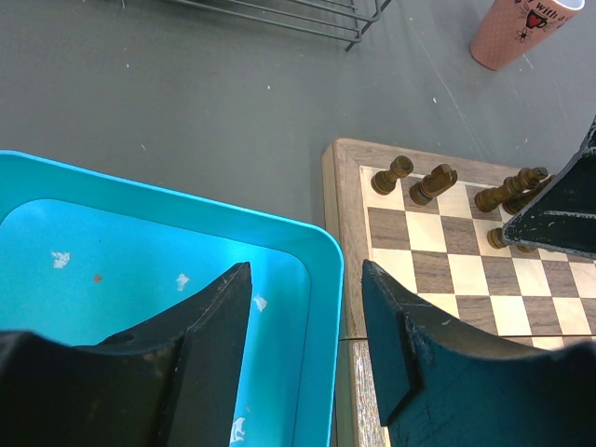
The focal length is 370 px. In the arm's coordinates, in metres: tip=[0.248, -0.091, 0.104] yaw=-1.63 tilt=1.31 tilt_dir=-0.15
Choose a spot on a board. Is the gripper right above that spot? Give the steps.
Board: pixel (533, 298)
Spot straight below the gripper: (258, 310)
Gap right in the picture ~ 0.204 m
Gap up in the picture ~ 0.017 m
Picture right, in the arm's axes = (cos(yaw), sin(yaw)) = (cos(-1.63), sin(-1.63)) = (-0.059, -0.998)
Picture up, in the arm's axes = (-sin(yaw), cos(yaw)) = (0.998, -0.059)
Move = gap right * picture right + gap up * picture up = 0.204 * (-0.059, -0.998) + 0.017 * (0.998, -0.059) = (0.005, -0.205) m
New position = tip + move = (0.248, -0.091) + (0.005, -0.205) = (0.253, -0.296) m
Length of the move = sqrt(0.005**2 + (-0.205)**2) = 0.205 m
Lined up (within 0.02 m)? 0.205 >= 0.02, so no
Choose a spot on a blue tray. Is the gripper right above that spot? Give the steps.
Blue tray: pixel (102, 250)
Spot straight below the gripper: (258, 310)
Gap right in the picture ~ -0.095 m
Gap up in the picture ~ 0.028 m
Picture right, in the arm's axes = (cos(yaw), sin(yaw)) = (cos(-1.63), sin(-1.63)) = (-0.059, -0.998)
Picture up, in the arm's axes = (-sin(yaw), cos(yaw)) = (0.998, -0.059)
Move = gap right * picture right + gap up * picture up = -0.095 * (-0.059, -0.998) + 0.028 * (0.998, -0.059) = (0.034, 0.093) m
New position = tip + move = (0.248, -0.091) + (0.034, 0.093) = (0.282, 0.002) m
Length of the move = sqrt(0.034**2 + 0.093**2) = 0.099 m
Lined up (within 0.02 m)? 0.099 >= 0.02, so no
